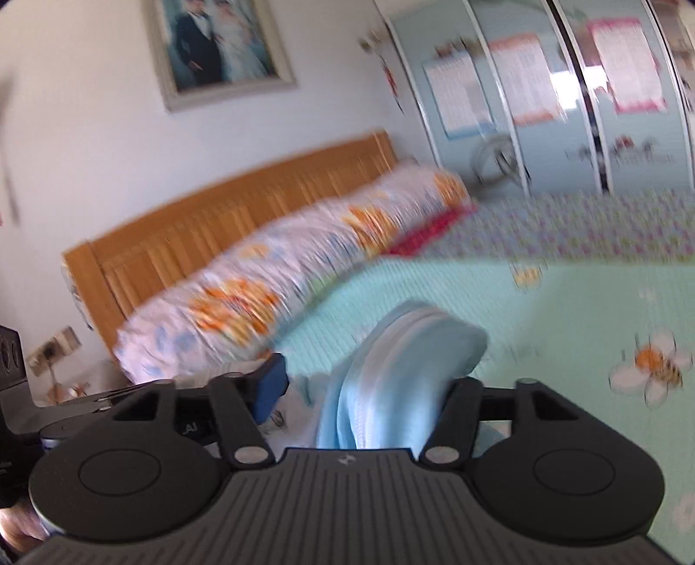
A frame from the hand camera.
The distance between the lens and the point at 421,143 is 7 ft.
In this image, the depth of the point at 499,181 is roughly 7 ft.
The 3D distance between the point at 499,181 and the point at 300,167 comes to 5 ft.
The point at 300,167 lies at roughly 5 ft from the camera.
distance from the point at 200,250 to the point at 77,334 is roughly 2 ft
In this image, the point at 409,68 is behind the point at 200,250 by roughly 3 ft.
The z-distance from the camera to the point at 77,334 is 3 ft.
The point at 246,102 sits 4 ft from the camera.
